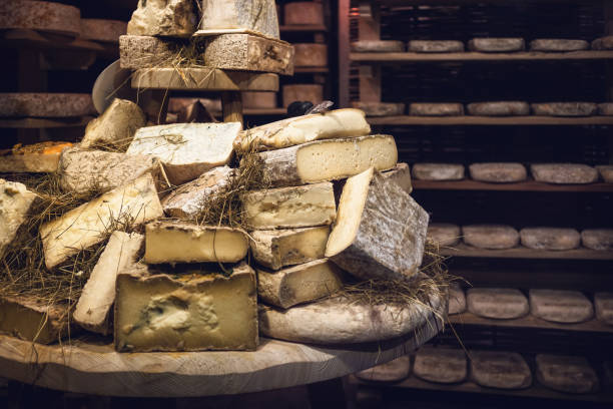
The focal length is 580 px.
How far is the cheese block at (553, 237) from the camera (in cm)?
327.5
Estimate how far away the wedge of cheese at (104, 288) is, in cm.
152.6
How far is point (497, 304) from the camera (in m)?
3.262
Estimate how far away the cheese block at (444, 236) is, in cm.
335.9
